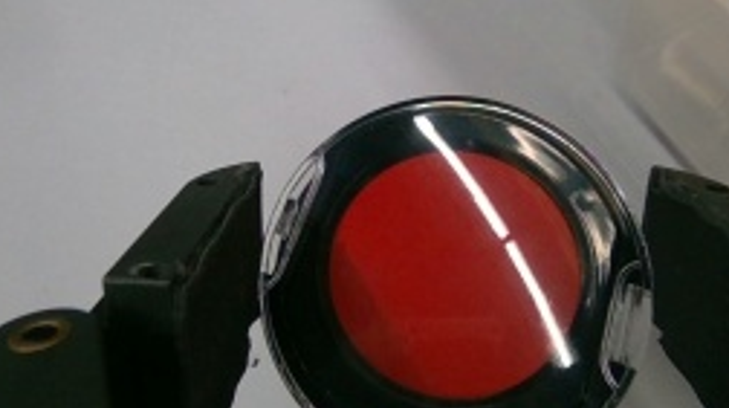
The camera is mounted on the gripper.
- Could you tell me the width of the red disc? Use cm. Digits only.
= 3.4
